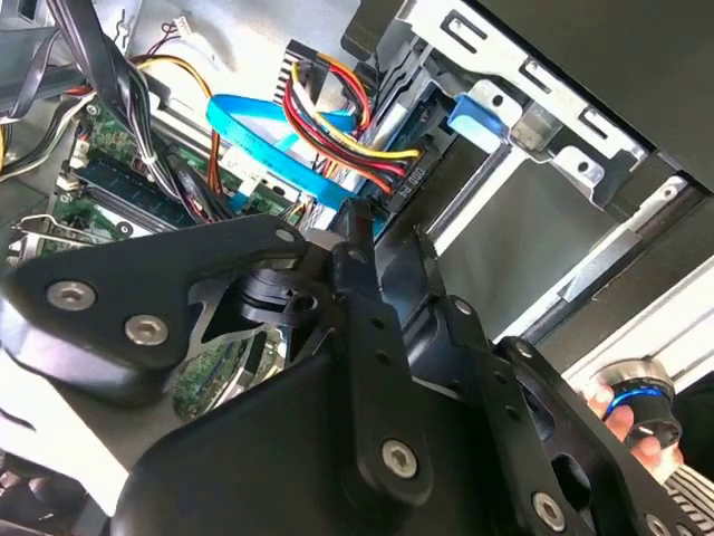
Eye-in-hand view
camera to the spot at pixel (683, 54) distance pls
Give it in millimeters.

108mm

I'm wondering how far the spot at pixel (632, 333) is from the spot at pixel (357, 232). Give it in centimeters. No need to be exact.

34cm

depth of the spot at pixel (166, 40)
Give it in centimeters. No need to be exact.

26cm

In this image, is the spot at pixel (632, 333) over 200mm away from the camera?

Yes

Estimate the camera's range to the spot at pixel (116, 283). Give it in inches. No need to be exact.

3in

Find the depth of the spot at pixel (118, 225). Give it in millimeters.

319mm

